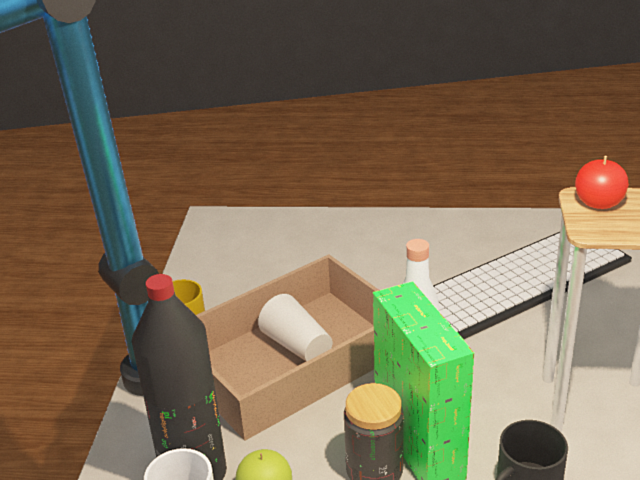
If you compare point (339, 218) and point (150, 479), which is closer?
point (150, 479)

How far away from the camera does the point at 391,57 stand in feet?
11.770

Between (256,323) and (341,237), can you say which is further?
(341,237)

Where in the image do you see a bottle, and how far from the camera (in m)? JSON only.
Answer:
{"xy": [177, 377], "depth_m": 1.033}

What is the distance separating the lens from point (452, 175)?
3.032 m

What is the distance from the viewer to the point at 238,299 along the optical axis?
1370 millimetres

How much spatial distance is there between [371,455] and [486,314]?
0.392m

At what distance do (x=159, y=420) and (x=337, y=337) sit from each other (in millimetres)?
393

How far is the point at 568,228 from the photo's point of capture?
1051 mm

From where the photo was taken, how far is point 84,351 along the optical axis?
2343 mm

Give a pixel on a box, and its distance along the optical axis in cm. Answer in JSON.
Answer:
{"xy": [425, 380], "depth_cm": 103.6}

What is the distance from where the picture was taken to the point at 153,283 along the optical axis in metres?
1.007

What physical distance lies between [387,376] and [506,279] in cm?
39.9

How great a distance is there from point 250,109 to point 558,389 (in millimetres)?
2577

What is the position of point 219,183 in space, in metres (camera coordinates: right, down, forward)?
(-0.347, -0.195, 3.065)

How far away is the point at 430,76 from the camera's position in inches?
144.01

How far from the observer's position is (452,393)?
3.442ft

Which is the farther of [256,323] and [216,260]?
[216,260]

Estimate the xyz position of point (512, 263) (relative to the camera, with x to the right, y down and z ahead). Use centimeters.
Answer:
(32.8, 4.0, 151.2)
